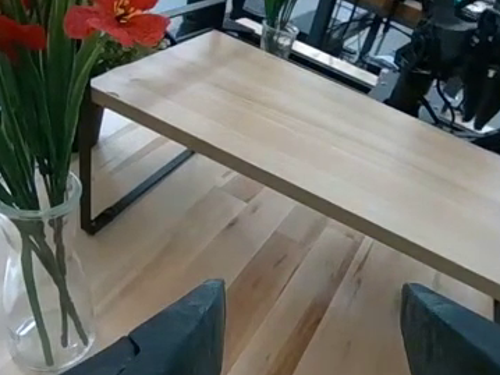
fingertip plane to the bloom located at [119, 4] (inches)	3
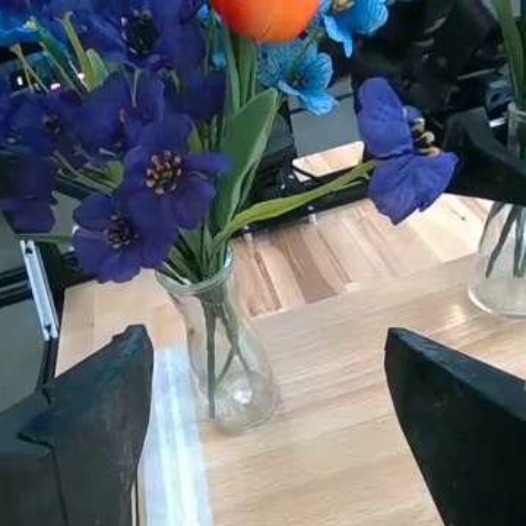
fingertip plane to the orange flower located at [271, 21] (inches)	2
